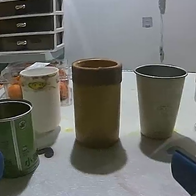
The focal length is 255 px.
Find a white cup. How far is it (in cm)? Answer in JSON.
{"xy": [41, 99], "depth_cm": 39.4}
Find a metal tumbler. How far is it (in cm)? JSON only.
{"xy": [160, 100], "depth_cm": 35.8}
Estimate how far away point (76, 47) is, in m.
1.422
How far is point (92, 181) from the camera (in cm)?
29.6
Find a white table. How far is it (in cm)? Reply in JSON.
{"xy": [88, 187], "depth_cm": 28.4}
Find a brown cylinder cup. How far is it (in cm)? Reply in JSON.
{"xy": [96, 102], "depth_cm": 35.0}
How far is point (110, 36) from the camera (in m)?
1.374
